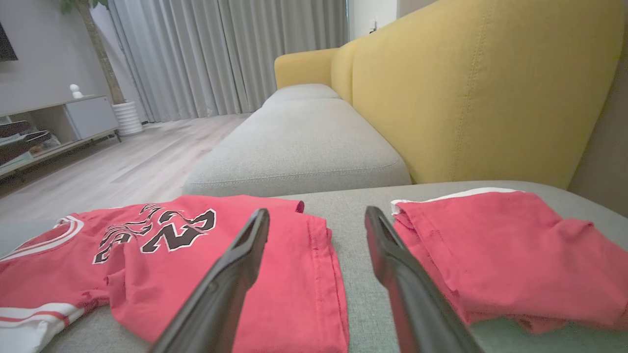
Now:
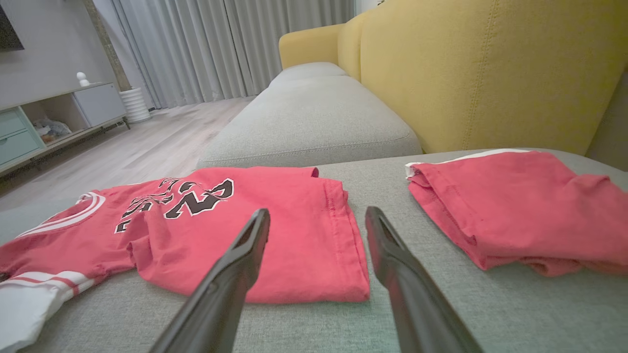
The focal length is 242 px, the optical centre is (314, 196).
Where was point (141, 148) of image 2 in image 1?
[131, 162]
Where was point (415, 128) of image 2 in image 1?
[404, 154]
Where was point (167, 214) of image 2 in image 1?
[143, 248]
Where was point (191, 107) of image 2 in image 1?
[184, 122]
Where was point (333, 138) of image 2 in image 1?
[323, 163]
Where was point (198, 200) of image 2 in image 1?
[176, 234]
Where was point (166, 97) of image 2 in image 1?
[160, 111]
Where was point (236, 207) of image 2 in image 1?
[215, 243]
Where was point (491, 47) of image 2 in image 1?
[476, 83]
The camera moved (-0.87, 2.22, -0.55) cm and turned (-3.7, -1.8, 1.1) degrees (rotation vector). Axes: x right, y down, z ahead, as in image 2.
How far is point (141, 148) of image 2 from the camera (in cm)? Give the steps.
In image 1: (131, 162)
Lens distortion: small
Without the rotation = (131, 162) rotated by (3.7, 1.8, -1.1) degrees = (140, 150)
Parallax in y = 150 - 148 = 2 px, too small to triangulate
Depth by eye ≈ 188.4 cm
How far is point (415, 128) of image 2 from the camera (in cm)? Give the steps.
In image 1: (404, 154)
Lens distortion: small
Without the rotation = (404, 154) rotated by (3.7, 1.8, -1.1) degrees = (413, 135)
Parallax in y = 135 - 128 = 7 px, too small to triangulate
Depth by eye ≈ 64.9 cm
